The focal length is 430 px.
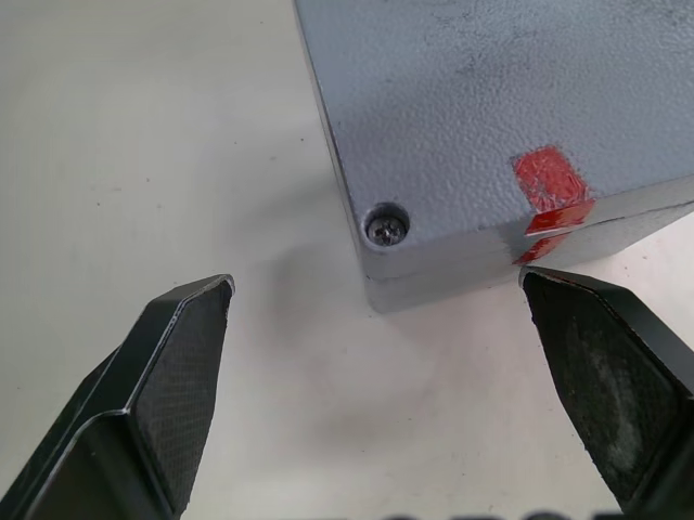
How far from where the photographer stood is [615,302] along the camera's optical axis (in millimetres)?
70

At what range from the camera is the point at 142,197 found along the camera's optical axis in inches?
5.91

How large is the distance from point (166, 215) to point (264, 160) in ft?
0.127

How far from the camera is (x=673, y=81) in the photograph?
0.246 ft

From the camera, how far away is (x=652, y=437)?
0.061 m

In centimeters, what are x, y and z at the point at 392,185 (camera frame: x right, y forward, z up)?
(0.8, 7.4, 1.2)

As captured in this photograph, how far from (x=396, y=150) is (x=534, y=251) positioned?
0.161 feet

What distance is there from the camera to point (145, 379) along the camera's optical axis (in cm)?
6.1

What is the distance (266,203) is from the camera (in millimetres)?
147

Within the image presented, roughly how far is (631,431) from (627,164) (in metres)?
0.044

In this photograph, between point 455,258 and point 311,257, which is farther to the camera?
point 311,257

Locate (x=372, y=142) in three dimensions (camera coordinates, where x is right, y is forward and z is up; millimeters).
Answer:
(5, 77, 20)

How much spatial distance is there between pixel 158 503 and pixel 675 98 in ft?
0.359

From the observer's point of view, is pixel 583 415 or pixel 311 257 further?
pixel 311 257

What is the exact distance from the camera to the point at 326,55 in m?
0.082

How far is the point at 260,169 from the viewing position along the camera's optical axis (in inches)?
5.92

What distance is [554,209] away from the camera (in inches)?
2.81

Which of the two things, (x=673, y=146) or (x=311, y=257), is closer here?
(x=673, y=146)

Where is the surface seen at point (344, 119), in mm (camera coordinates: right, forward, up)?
(0, 78, 25)

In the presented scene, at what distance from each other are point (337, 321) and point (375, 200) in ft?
0.217
